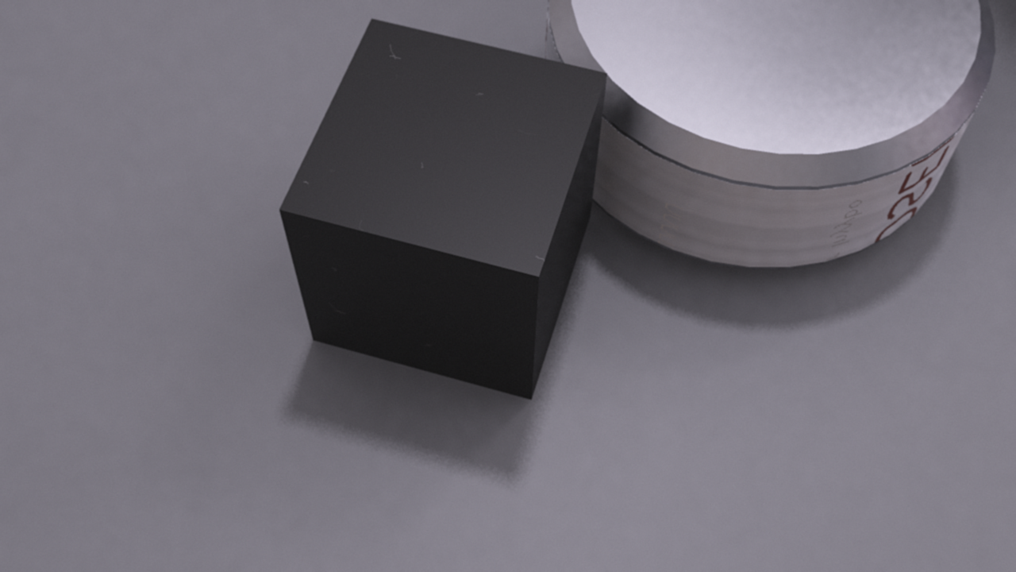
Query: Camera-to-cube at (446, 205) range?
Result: 0.196 metres
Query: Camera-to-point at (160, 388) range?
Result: 0.226 metres
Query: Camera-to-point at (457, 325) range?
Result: 0.210 metres
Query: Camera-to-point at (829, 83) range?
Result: 0.220 metres
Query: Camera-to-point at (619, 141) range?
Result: 0.222 metres
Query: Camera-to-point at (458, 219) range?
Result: 0.195 metres
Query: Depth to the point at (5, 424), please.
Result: 0.222 metres
